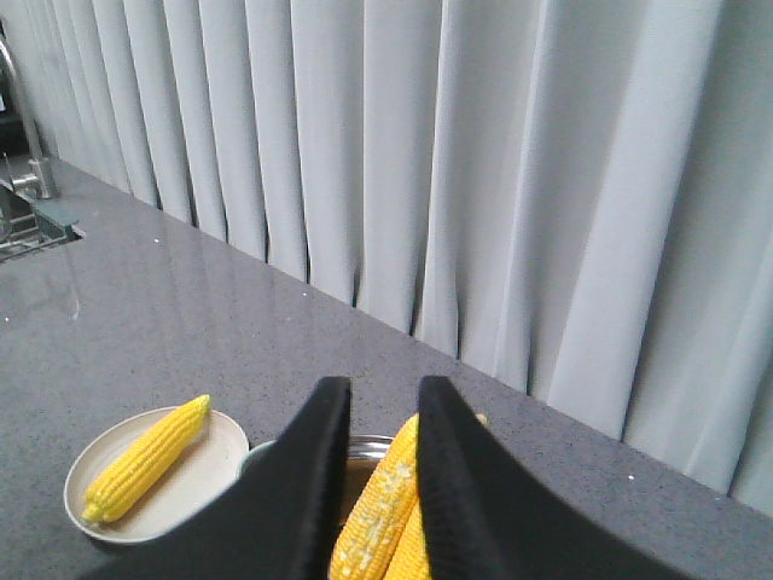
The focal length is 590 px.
To reach the bright yellow husked cob at <408, 558>, the hand has to go right.
Only counting the approach direction, the bright yellow husked cob at <408, 558> is forward of the fingertip plane by 26 cm.
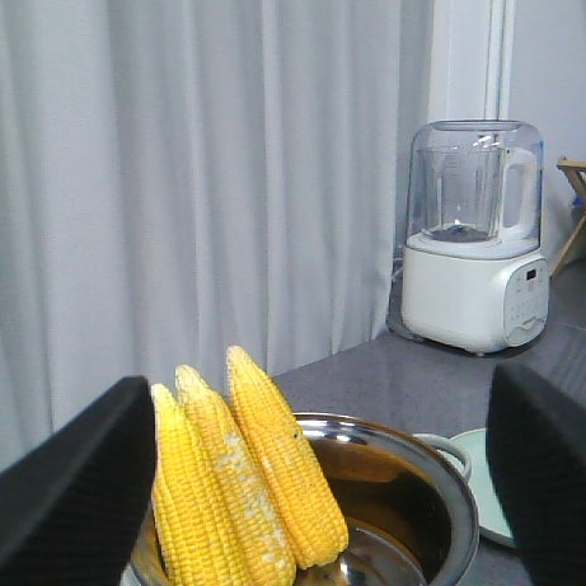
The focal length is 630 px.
To reach the bright yellow husked cob at <256, 521>, the hand has to go left.
Only counting the approach direction, the bright yellow husked cob at <256, 521> is forward of the fingertip plane by 25 cm.
